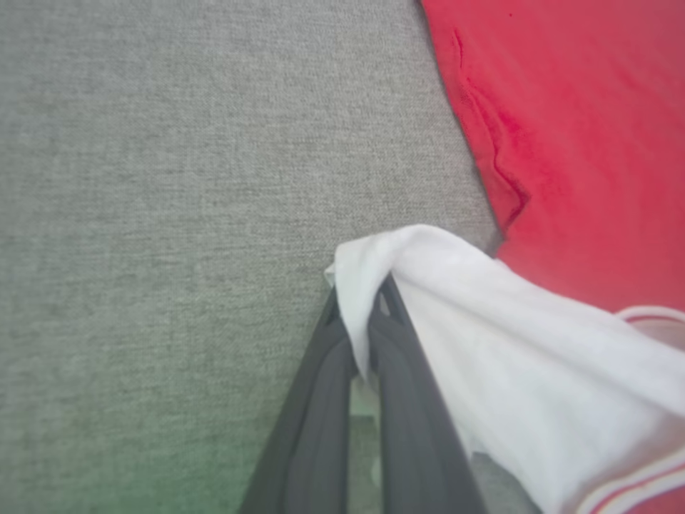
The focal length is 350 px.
Camera-to-spot at (x=463, y=96) range? In cm, please. No need to be exact. -> 14cm
Could you estimate how far the spot at (x=393, y=69) is from the camera? In cm, please. No need to be exact. -> 14cm
Compared with the spot at (x=188, y=129), is the spot at (x=493, y=487) farther from the camera? Reply YES or NO. -> NO
what is distance of the spot at (x=585, y=140) to the camera
In cm, please. No need to be exact. -> 14cm
How far back from the lens is the spot at (x=678, y=77)? In cm, please. No need to be exact. -> 18cm
The spot at (x=95, y=192) — depth? In cm, please. No need to be exact. -> 11cm
How long would a straight line from the spot at (x=585, y=140) to the spot at (x=678, y=77) be? In cm, please. No need to be exact. -> 11cm
